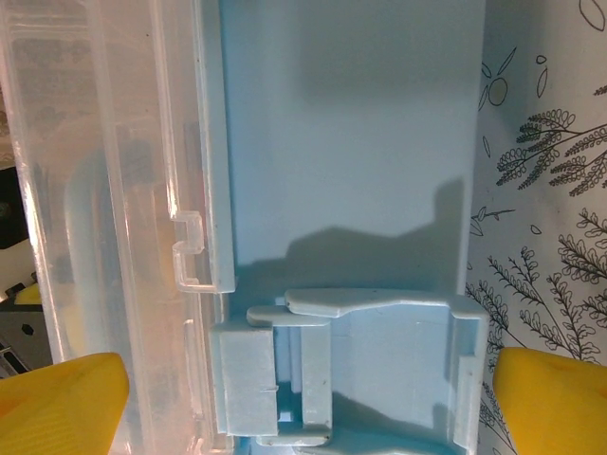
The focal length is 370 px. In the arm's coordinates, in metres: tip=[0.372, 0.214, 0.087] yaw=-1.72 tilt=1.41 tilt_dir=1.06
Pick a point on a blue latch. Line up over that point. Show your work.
Blue latch: pixel (351, 370)
Where the gripper would land: (311, 368)
Offset right in the picture ≈ 0.009 m
Offset up in the picture ≈ 0.003 m
Picture right, in the arm's axes = (cos(yaw), sin(yaw)) = (cos(-1.72), sin(-1.72)) = (-0.149, -0.989)
Picture up, in the arm's axes = (-sin(yaw), cos(yaw)) = (0.989, -0.149)
Move = offset right · picture right + offset up · picture up = 0.009 · (-0.149, -0.989) + 0.003 · (0.989, -0.149) = (0.002, -0.009) m
New position = tip + move = (0.372, 0.214) + (0.002, -0.009) = (0.374, 0.205) m
Length of the move = √(0.002² + (-0.009)²) = 0.009 m
Already lined up (within 0.02 m)? 0.009 < 0.02, so yes
